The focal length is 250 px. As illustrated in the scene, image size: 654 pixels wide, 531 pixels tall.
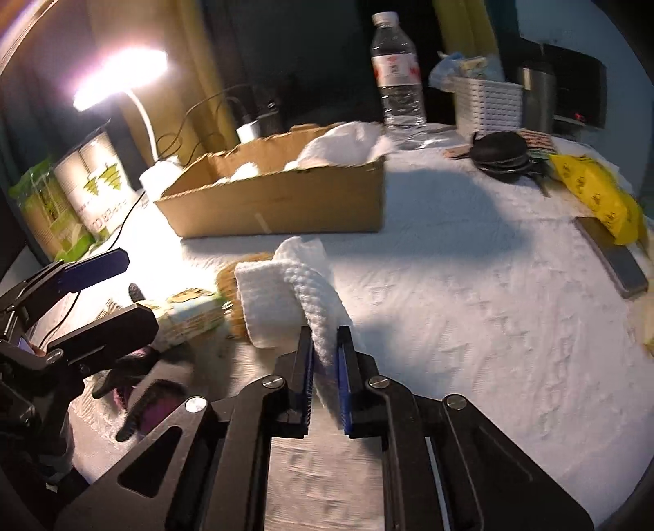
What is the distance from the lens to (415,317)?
5.88 inches

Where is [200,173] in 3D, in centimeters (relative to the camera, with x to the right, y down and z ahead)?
(-18.0, -13.7, 32.0)

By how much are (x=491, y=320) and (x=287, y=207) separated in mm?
180

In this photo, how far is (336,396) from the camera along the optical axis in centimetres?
10.6

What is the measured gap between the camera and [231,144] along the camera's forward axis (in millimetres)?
594

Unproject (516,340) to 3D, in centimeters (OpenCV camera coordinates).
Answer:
(11.8, 4.5, 11.6)

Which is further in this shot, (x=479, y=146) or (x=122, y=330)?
(x=479, y=146)

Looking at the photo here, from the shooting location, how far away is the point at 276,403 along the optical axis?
2.80 inches

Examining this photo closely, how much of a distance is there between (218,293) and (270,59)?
2.661 ft

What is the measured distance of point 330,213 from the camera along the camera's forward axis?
0.209 meters

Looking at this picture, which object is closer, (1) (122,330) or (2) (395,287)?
(1) (122,330)

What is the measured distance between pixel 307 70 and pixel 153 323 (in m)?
0.860

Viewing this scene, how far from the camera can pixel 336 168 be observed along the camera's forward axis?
17.0cm

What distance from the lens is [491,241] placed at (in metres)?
0.176

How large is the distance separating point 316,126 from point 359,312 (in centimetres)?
23.1

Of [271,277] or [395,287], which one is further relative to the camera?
[395,287]

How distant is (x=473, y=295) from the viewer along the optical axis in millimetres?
148
